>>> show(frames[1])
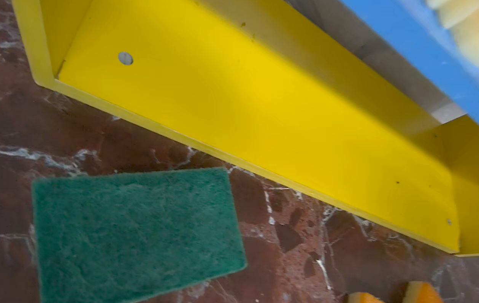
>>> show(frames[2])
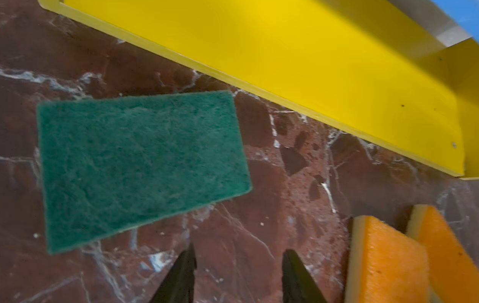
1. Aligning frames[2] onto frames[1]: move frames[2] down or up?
down
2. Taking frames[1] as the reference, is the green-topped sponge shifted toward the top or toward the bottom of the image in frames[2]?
toward the top
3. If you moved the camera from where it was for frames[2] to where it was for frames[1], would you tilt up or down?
up
